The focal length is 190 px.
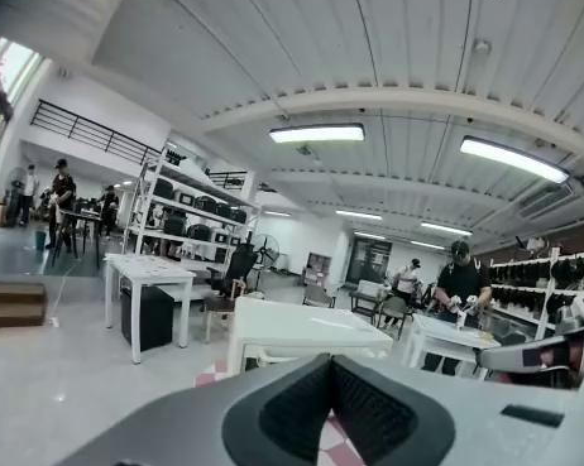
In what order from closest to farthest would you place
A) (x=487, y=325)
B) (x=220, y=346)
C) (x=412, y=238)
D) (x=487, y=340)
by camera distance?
1. (x=487, y=340)
2. (x=220, y=346)
3. (x=487, y=325)
4. (x=412, y=238)

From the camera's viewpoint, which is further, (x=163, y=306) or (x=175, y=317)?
(x=175, y=317)

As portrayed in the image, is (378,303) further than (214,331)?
Yes

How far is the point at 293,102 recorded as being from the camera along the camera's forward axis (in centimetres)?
196.6

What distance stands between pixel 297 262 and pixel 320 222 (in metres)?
1.232

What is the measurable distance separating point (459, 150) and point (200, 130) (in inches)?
147.47

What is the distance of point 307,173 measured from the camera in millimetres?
4039

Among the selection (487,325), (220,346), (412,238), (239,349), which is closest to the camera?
(239,349)

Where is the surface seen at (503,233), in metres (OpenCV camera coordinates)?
(4.912, -0.212, 2.831)

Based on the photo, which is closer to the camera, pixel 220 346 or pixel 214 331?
pixel 220 346

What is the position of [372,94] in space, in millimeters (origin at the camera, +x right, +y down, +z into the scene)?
(698, -1365, 1540)

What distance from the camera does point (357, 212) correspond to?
14.752ft

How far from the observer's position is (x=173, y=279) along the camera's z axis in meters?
1.509

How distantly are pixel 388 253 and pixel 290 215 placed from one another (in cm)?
284.9

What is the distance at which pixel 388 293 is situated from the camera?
3.088 meters

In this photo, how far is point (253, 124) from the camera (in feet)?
9.113

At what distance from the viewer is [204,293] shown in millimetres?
2907

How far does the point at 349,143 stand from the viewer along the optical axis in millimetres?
2644

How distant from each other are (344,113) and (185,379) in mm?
3070

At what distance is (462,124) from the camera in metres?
1.432

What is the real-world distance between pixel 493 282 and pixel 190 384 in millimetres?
4963

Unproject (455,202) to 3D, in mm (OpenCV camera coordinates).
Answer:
(3167, -722, 2918)

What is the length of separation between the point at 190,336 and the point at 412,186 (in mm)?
4046
